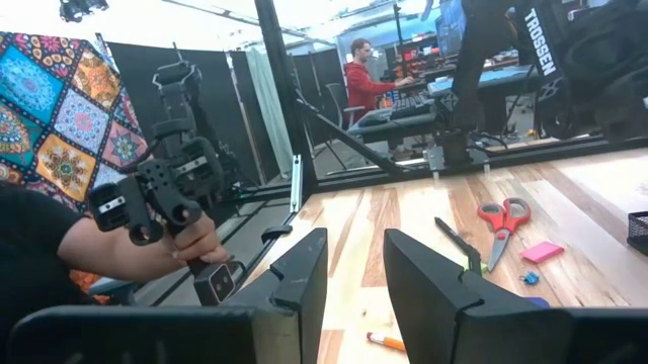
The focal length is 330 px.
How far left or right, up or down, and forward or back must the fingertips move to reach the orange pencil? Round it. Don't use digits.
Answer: Right: four centimetres, then down: twenty-one centimetres, then forward: sixteen centimetres.
